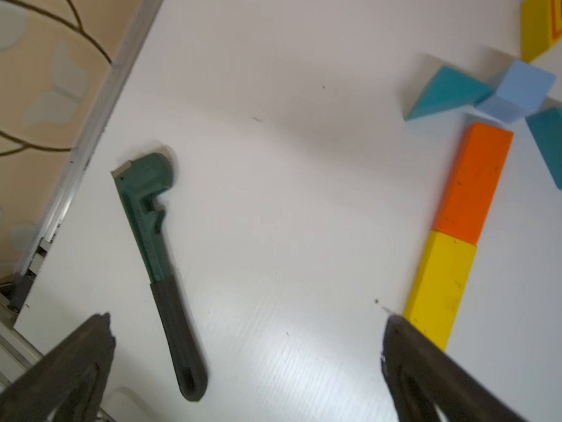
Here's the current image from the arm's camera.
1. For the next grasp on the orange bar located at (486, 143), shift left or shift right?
right
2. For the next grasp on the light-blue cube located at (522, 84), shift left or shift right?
right
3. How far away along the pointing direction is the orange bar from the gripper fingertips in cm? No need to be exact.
15
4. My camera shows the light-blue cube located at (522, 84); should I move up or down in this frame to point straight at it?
up
